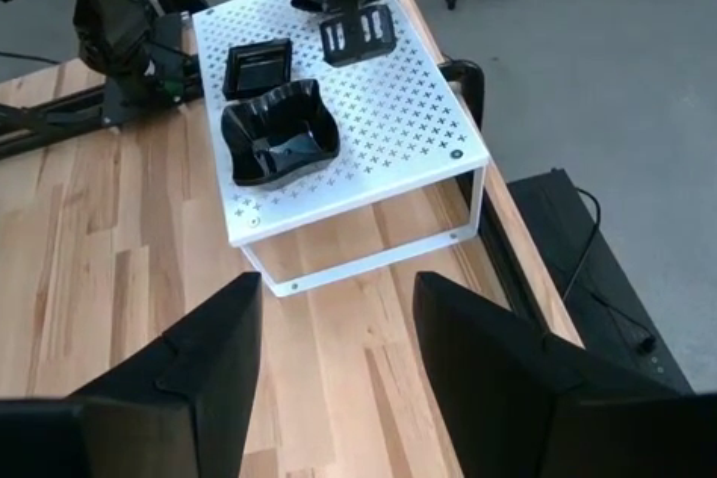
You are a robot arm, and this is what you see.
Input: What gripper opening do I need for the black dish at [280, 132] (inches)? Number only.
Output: 3.4
